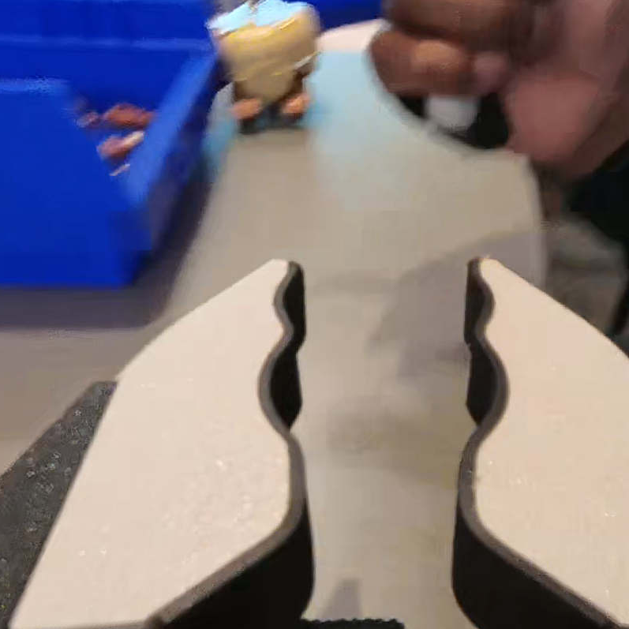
The depth at the surface at column 41, row 79 is 446 millimetres.
The depth at the surface at column 309, row 274 is 317 millimetres.
The depth at the surface at column 121, row 219 is 279 millimetres.
The depth at the surface at column 458, row 247 is 330 millimetres.
The depth at the surface at column 575, row 254 is 1586 millimetres.
The depth at the surface at column 459, row 127 is 230 millimetres.
